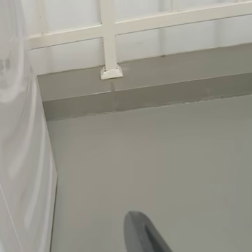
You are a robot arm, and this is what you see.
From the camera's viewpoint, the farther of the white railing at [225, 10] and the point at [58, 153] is the white railing at [225, 10].
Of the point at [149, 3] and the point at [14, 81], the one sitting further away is the point at [149, 3].
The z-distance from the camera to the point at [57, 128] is 39.8 inches.
